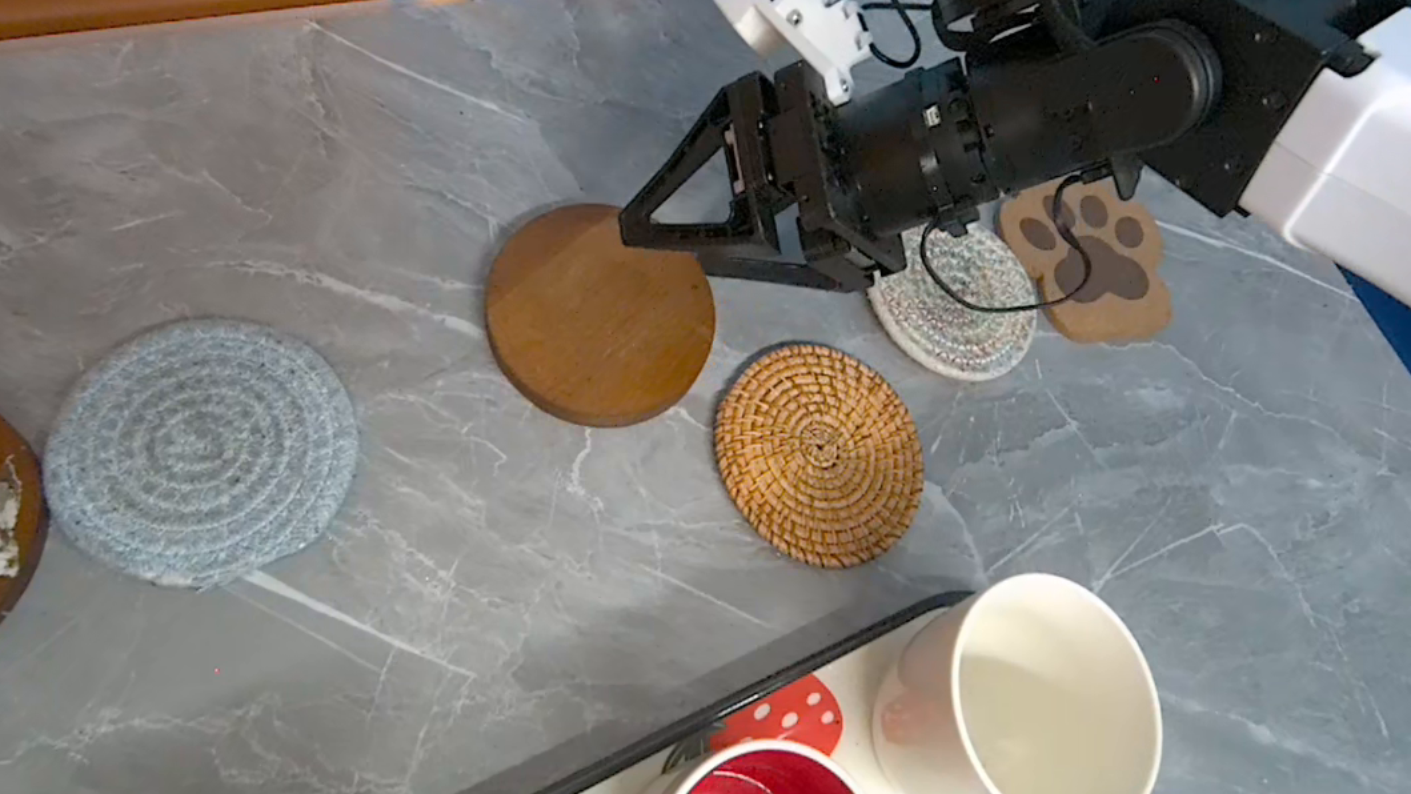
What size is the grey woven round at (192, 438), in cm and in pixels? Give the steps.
Real size ≈ 10.4 cm
Edge pixels: (146, 334), (252, 571)
Size in the image = sqrt((252 - 146)^2 + (571 - 334)^2) = 260 px
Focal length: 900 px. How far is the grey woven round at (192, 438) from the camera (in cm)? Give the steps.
Distance = focal length * real size / size in the image = 900 * 10.4 / 260 = 36.0 cm
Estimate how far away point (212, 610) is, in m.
0.340
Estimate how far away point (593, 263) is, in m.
0.439
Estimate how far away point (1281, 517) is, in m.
0.515
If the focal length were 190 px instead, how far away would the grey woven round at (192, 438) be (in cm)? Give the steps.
Distance = focal length * real size / size in the image = 190 * 10.4 / 260 = 7.6 cm
